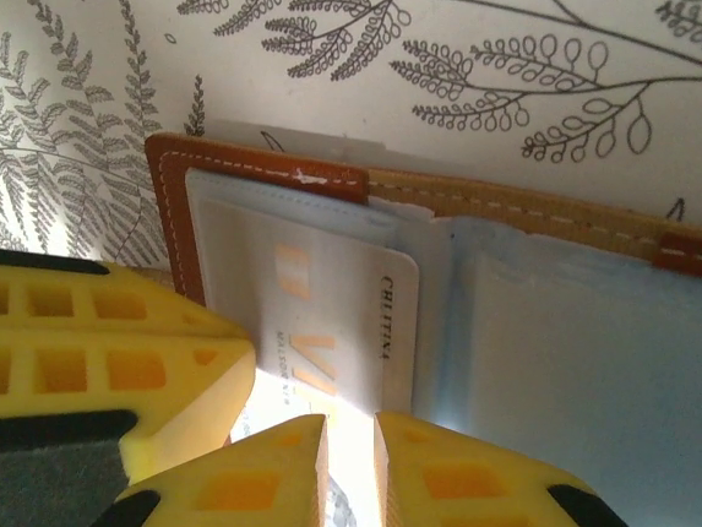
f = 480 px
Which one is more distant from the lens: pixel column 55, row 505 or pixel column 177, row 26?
pixel column 177, row 26
